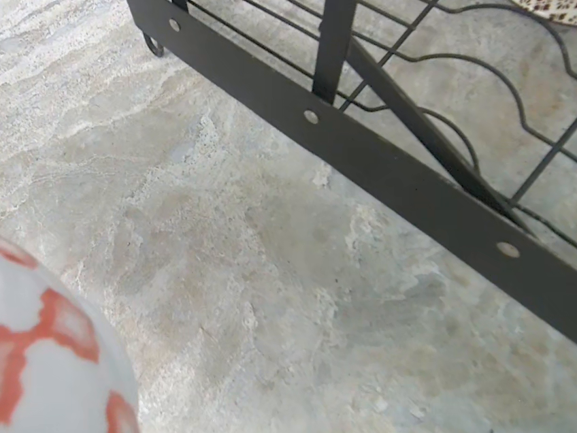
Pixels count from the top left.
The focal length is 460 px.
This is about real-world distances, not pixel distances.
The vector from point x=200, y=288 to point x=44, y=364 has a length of 8.2 inches.
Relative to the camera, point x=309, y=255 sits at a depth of 10.9 inches.
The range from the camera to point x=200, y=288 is 10.5 inches.
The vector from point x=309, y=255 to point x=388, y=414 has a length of 3.3 inches.
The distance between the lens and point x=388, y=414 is 10.0 inches.
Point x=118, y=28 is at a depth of 12.8 inches.
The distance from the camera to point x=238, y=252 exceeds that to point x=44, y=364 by 8.4 inches.
